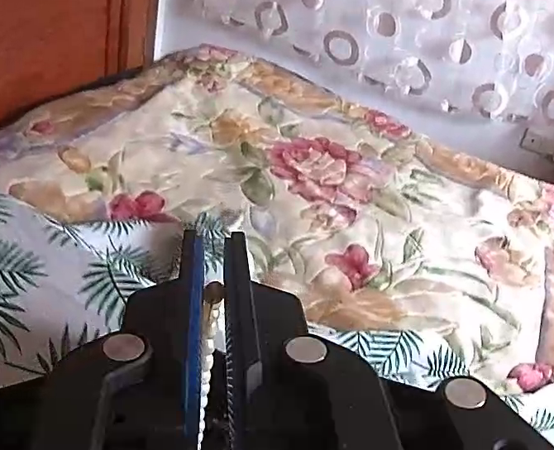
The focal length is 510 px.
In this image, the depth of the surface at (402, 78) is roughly 1.95 m.
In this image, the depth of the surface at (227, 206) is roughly 0.96 m.
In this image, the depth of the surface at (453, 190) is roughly 1.17 m.
